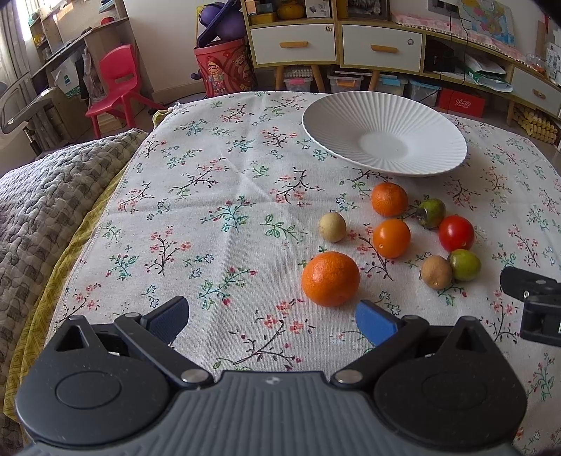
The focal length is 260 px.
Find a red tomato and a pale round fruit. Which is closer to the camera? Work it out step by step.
Red tomato: at (456, 233), depth ~ 18.8 cm
Pale round fruit: at (332, 223), depth ~ 22.1 cm
Comparison: 18.8 < 22.1
Closer: red tomato
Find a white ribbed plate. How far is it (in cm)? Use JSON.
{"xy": [388, 133], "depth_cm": 32.1}
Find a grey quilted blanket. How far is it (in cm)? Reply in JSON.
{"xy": [76, 171], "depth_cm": 31.3}
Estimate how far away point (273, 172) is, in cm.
29.6
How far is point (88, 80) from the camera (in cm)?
101.0
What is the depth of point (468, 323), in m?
0.075
